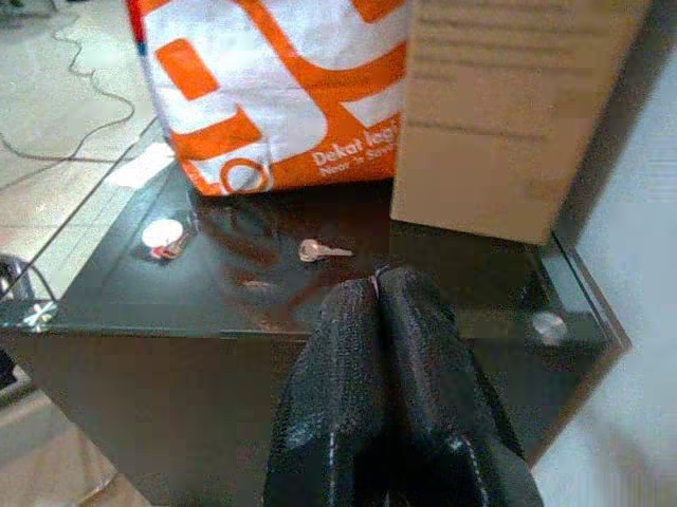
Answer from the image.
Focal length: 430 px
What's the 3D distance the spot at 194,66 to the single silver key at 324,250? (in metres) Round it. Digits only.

0.23

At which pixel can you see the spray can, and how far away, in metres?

can't see any spray can

